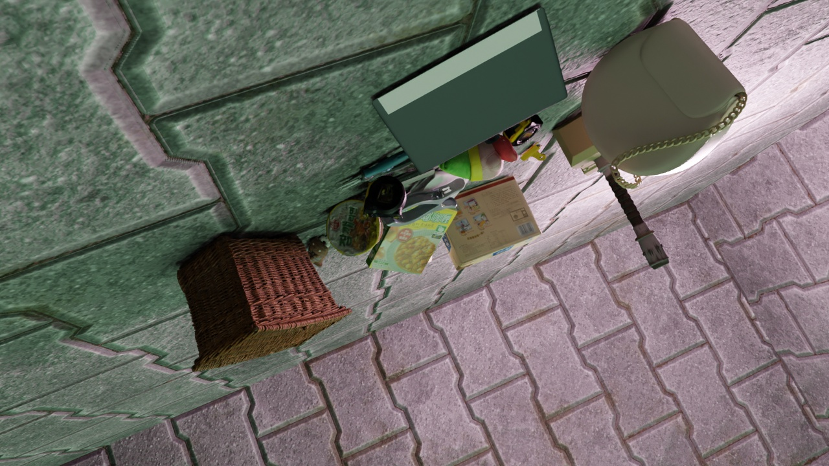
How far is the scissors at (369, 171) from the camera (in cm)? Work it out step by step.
Edge pixels: (338, 187), (408, 155)
True size across the line of sight ≈ 12.2 cm
Size in the image = √((408 − 338)² + (187 − 155)²) = 77 px
Focal length ≈ 590 px
Depth = focal length × true size ÷ size in the image = 590 × 12.2 ÷ 77 = 93.5 cm
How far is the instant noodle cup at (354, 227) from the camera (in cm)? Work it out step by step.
Edge pixels: (354, 199), (354, 256)
True size across the line of sight ≈ 10.4 cm
Size in the image = 256 − 199 = 57 px
Depth = focal length × true size ÷ size in the image = 590 × 10.4 ÷ 57 = 107.6 cm
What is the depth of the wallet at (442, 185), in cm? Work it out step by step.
Edge pixels: (408, 195), (468, 180)
True size across the line of sight ≈ 11.9 cm
Size in the image = √((468 − 408)² + (195 − 180)²) = 62 px
Depth = focal length × true size ÷ size in the image = 590 × 11.9 ÷ 62 = 113.2 cm
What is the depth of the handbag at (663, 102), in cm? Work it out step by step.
Edge pixels: (600, 154), (715, 53)
True size across the line of sight ≈ 23.2 cm
Size in the image = √((715 − 600)² + (154 − 53)²) = 153 px
Depth = focal length × true size ÷ size in the image = 590 × 23.2 ÷ 153 = 89.5 cm
